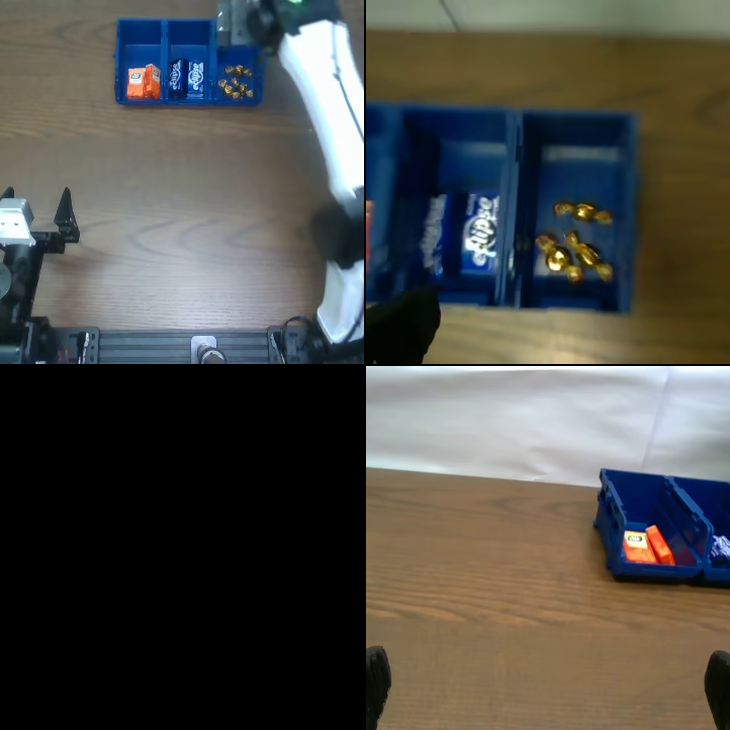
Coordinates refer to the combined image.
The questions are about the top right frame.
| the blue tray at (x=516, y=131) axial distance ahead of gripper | 14.2 centimeters. |
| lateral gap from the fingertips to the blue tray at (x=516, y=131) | Left by 6.6 centimeters. |
